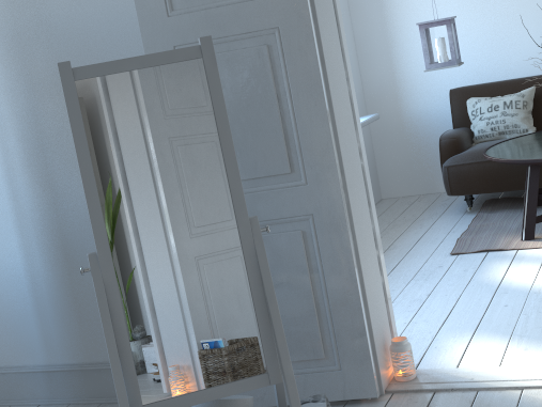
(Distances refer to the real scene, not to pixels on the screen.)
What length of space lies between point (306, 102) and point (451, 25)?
9.17ft

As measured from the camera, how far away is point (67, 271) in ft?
13.9

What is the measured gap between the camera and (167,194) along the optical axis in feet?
9.87

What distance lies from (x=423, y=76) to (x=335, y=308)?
13.6 feet

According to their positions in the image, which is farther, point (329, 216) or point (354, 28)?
point (354, 28)

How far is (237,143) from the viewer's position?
3.62 metres

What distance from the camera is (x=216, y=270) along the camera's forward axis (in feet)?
10.0

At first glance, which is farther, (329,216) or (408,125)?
(408,125)

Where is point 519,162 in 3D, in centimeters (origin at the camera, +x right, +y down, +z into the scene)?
(145, -24, 550)

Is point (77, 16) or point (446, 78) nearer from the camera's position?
point (77, 16)

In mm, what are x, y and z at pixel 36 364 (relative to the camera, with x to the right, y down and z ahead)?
(-1075, 739, 4429)

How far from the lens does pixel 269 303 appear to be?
120 inches

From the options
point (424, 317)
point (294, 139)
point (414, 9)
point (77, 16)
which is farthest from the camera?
point (414, 9)

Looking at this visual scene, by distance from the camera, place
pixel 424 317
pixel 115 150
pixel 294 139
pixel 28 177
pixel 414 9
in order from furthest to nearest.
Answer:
pixel 414 9, pixel 424 317, pixel 28 177, pixel 294 139, pixel 115 150

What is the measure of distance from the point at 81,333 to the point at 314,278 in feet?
4.02

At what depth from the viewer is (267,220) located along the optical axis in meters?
3.66

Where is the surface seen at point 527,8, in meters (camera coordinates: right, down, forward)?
(1.93, -1.47, 7.03)

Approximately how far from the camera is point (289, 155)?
11.8ft

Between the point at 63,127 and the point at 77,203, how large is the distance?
0.34m

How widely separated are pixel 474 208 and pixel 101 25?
12.1 ft

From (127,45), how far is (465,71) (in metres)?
4.06

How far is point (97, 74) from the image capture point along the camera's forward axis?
295cm

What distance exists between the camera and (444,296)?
4881 mm
